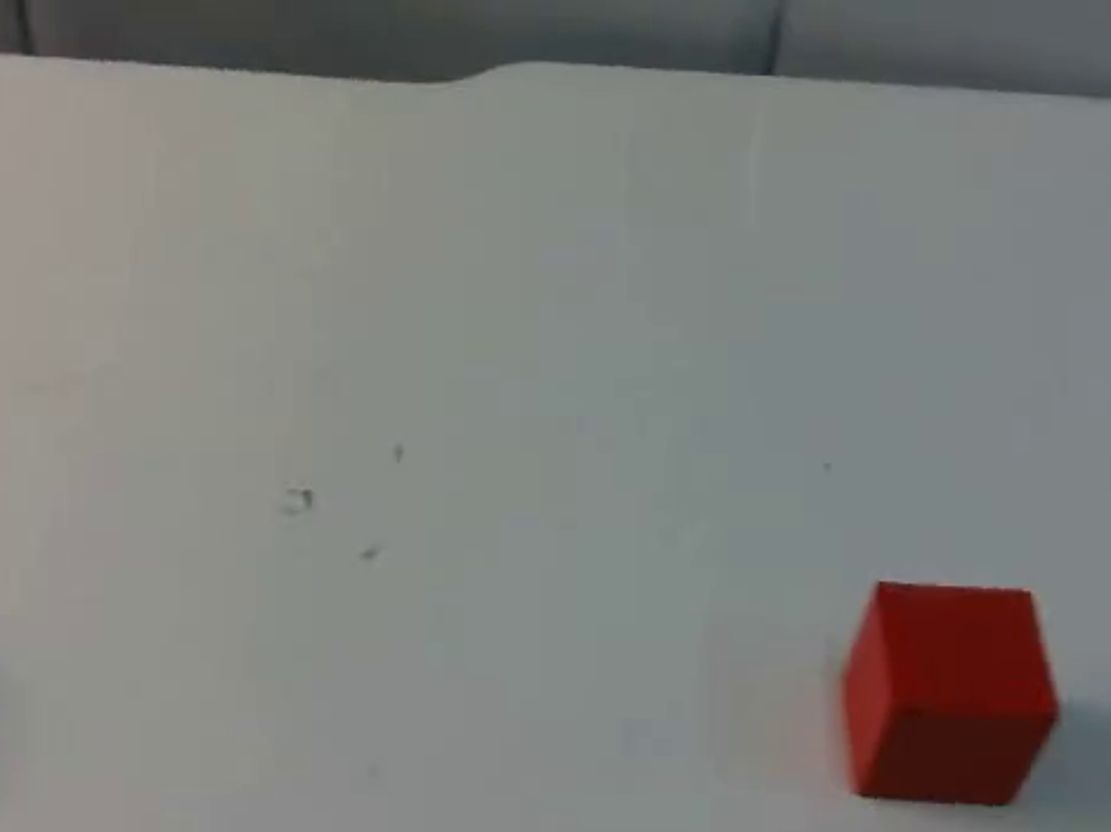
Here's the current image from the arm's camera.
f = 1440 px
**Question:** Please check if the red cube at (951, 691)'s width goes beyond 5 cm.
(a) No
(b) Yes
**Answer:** (b) Yes

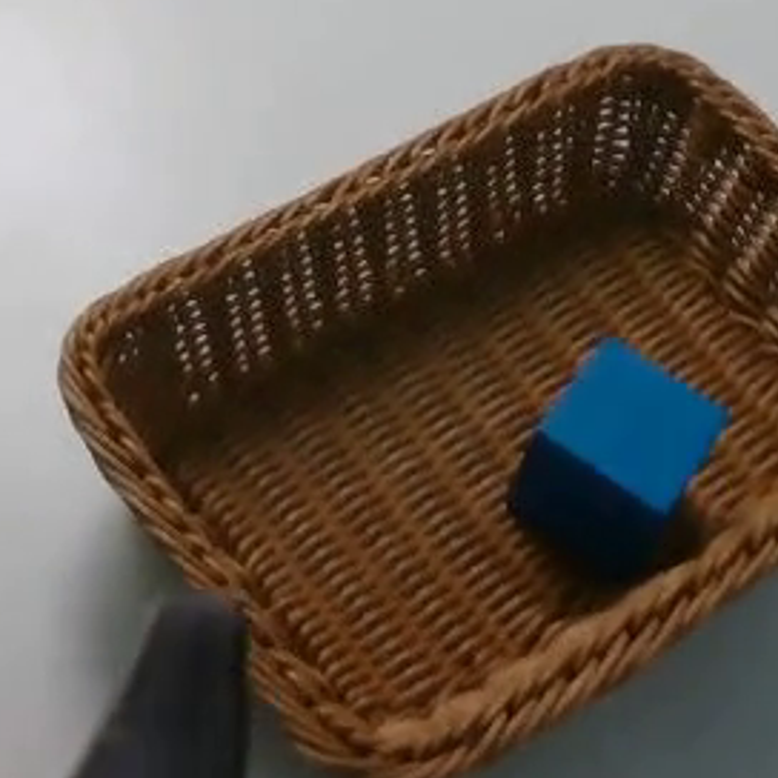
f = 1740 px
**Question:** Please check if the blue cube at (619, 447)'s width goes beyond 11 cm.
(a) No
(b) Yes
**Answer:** (a) No

